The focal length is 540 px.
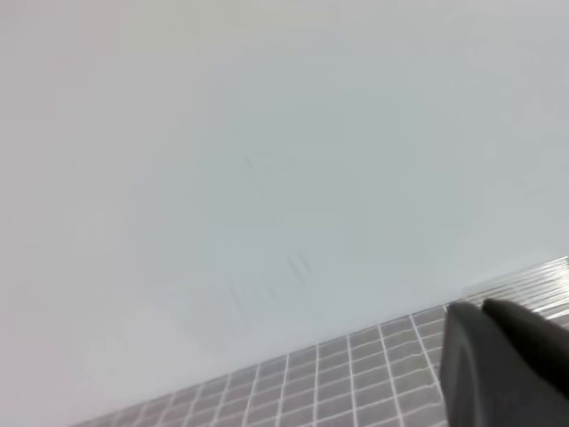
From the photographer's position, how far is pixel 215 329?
32.41 inches

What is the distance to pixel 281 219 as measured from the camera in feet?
2.50

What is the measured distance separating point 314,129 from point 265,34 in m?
0.14

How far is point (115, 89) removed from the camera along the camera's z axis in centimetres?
72.8

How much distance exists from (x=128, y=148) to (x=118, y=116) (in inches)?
1.74

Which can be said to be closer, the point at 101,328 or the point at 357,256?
the point at 357,256

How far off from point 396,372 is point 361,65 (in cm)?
38.4

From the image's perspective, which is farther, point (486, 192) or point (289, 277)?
point (289, 277)

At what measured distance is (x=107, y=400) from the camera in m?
0.87

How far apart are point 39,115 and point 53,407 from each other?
0.47 m

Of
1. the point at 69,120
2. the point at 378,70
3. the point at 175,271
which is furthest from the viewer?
the point at 175,271

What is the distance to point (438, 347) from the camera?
2.160 feet

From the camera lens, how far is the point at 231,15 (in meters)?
0.69

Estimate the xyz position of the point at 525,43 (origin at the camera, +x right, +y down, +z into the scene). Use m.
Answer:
(0.311, -0.230, 0.675)

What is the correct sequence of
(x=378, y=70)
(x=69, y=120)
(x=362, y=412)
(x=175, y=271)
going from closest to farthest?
1. (x=362, y=412)
2. (x=378, y=70)
3. (x=69, y=120)
4. (x=175, y=271)

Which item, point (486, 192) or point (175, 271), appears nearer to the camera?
point (486, 192)

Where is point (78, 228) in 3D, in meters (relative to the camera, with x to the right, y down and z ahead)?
(-0.289, -0.001, 0.802)

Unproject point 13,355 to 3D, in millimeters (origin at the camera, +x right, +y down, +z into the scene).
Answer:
(-415, 201, 867)

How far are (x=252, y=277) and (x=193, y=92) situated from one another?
0.28m

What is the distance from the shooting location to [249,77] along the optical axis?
71.0 centimetres

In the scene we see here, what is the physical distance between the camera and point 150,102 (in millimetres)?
729

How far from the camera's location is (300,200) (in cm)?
75.3

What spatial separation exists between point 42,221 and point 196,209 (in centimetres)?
23.3
